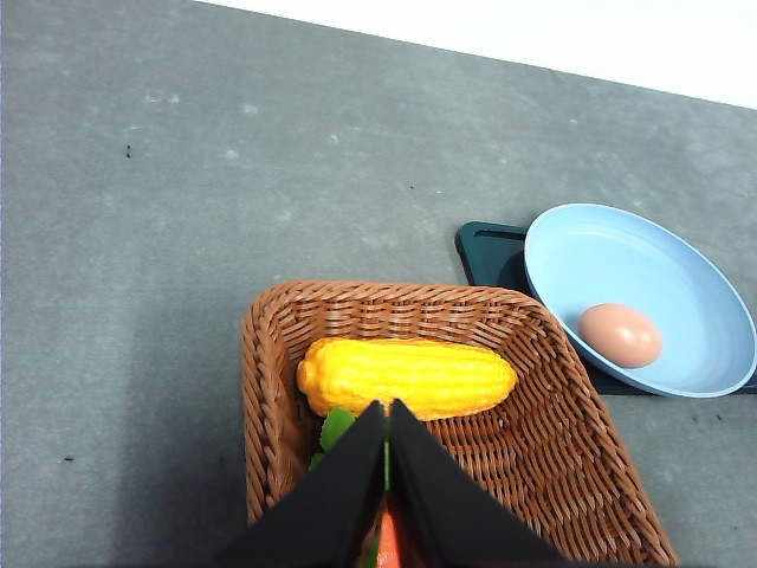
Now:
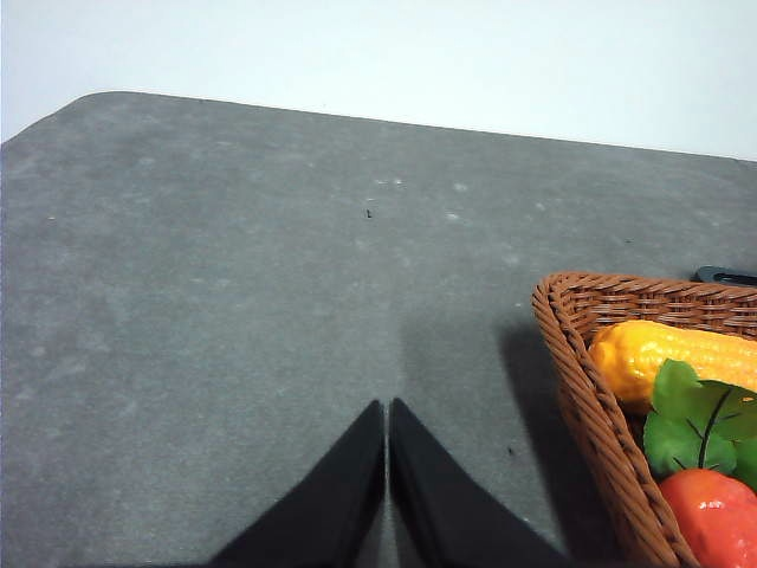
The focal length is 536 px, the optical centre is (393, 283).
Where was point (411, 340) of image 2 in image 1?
[145, 333]
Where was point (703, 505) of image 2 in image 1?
hidden
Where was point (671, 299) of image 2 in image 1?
[392, 304]
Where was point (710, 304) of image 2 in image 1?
[429, 306]
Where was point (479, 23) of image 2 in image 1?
out of view
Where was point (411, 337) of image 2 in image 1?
[145, 330]
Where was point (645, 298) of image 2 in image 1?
[367, 305]
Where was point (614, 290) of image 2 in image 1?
[337, 299]
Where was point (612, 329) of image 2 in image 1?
[317, 351]
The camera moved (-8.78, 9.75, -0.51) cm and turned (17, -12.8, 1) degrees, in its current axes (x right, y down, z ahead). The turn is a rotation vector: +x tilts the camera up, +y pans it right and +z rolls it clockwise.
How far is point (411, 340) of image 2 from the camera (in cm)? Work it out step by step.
Match in image 1: (145, 333)
Lens distortion: small
With the camera's turn undone = (145, 333) rotated by (-17, 12.8, -1) degrees = (269, 497)
Shift in y = 497 - 340 = 157 px
Pixels from centre = 497 - 283 = 214 px
Depth = (focal length * move down - pixels from centre * move ahead) / shift = (536 * 9.75 - 214 * (-0.51)) / 157 = (5226 - (-109.14)) / 157 = 5335.14 / 157 = 34.0 cm
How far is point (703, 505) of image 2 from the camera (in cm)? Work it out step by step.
Match in image 1: hidden, so can't triangulate
Estimated depth ~ 19.9 cm
